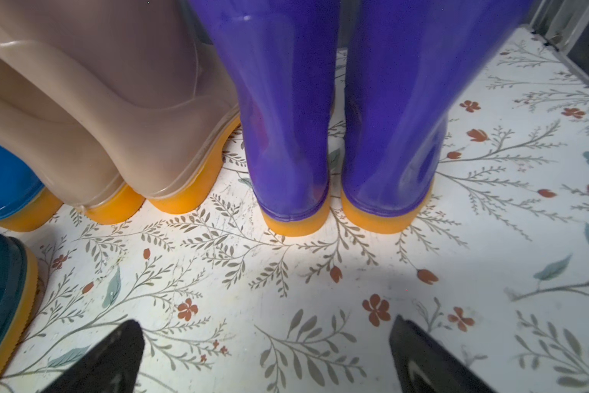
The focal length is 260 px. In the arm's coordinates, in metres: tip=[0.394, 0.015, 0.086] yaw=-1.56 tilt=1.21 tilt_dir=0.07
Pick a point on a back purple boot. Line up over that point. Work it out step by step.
Back purple boot: pixel (439, 13)
Going straight down, the gripper lands at: (291, 373)
Error right in the image ≈ 0.063 m
Error up in the image ≈ 0.065 m
Image right, in the arm's axes = (cos(yaw), sin(yaw)) = (cos(-1.56), sin(-1.56)) = (0.011, -1.000)
Image up, in the arm's axes = (-sin(yaw), cos(yaw)) = (1.000, 0.011)
Move = error right · image right + error up · image up = 0.063 · (0.011, -1.000) + 0.065 · (1.000, 0.011) = (0.066, -0.062) m
Goal = tip + move = (0.394, 0.015) + (0.066, -0.062) = (0.460, -0.047) m
Distance to move = √(0.066² + (-0.062)²) = 0.091 m
Lined up to begin with (within 0.02 m)? 0.091 ≥ 0.02, so no
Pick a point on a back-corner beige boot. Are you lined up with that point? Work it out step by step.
Back-corner beige boot: pixel (86, 26)
Going straight down, the gripper lands at: (291, 373)
Error right in the image ≈ -0.088 m
Error up in the image ≈ 0.122 m
Image right, in the arm's axes = (cos(yaw), sin(yaw)) = (cos(-1.56), sin(-1.56)) = (0.011, -1.000)
Image up, in the arm's axes = (-sin(yaw), cos(yaw)) = (1.000, 0.011)
Move = error right · image right + error up · image up = -0.088 · (0.011, -1.000) + 0.122 · (1.000, 0.011) = (0.121, 0.089) m
Goal = tip + move = (0.394, 0.015) + (0.121, 0.089) = (0.515, 0.104) m
Distance to move = √(0.121² + 0.089²) = 0.150 m
Lined up (within 0.02 m)? 0.150 ≥ 0.02, so no
